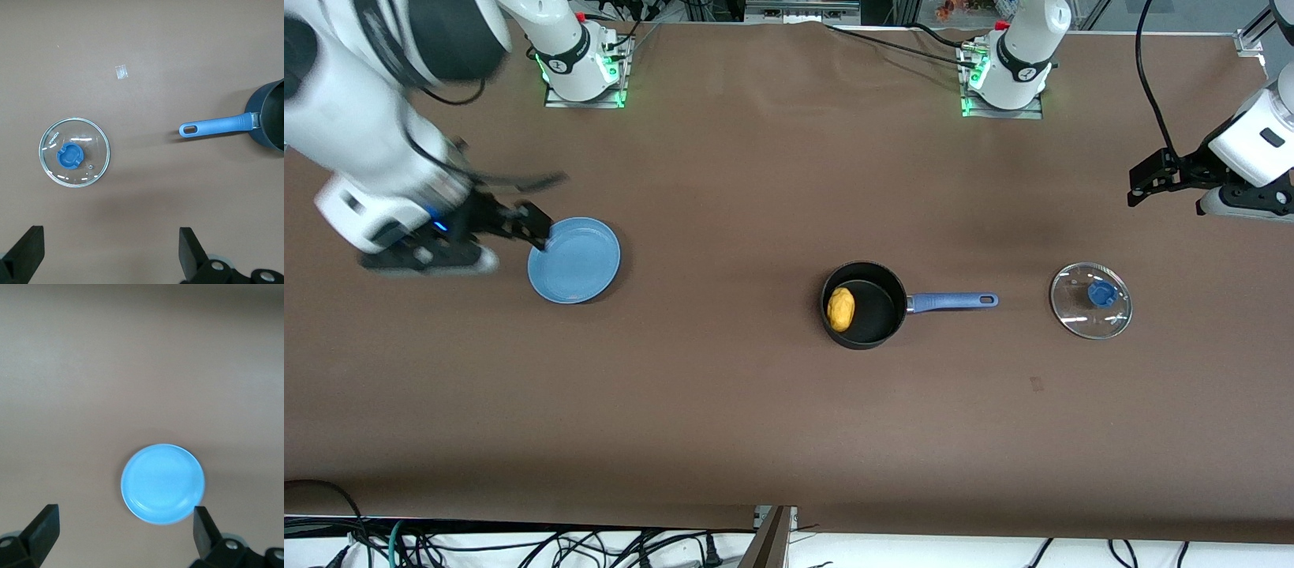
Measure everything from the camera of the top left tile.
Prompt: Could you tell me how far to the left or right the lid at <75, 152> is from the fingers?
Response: 107 millimetres to the left

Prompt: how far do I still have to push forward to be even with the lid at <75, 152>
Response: about 353 millimetres

